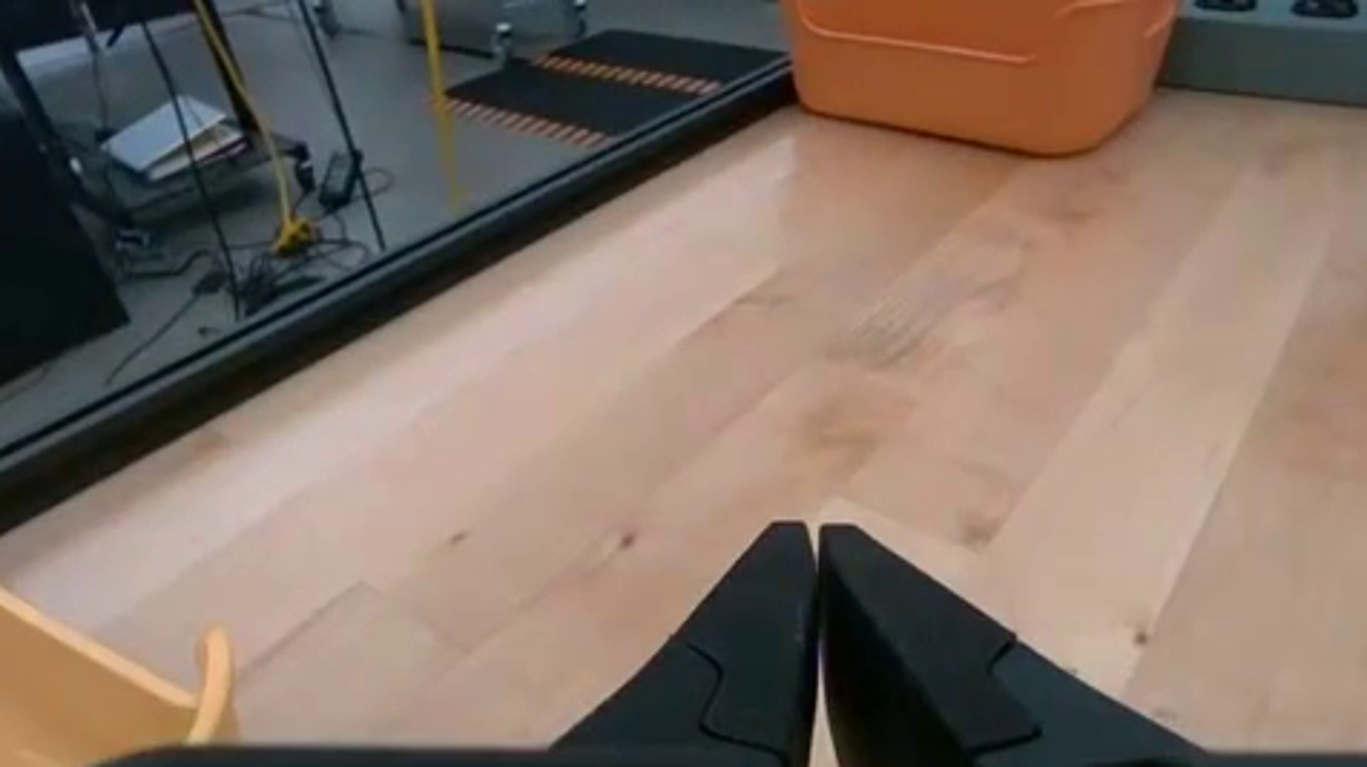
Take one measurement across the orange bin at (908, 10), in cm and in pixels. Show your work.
Actual size ~ 19.3 cm
Edge pixels: (789, 25), (1165, 51)
Apparent size = sqrt((1165 - 789)**2 + (51 - 25)**2) = 377 px
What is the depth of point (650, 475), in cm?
29.0
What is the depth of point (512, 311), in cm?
37.6
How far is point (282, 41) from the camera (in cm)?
391.2
